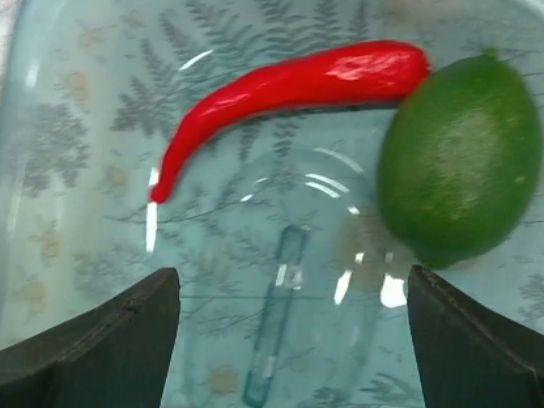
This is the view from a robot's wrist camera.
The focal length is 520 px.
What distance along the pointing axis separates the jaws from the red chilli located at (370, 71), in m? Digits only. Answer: 0.116
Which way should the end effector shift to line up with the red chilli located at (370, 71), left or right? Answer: right
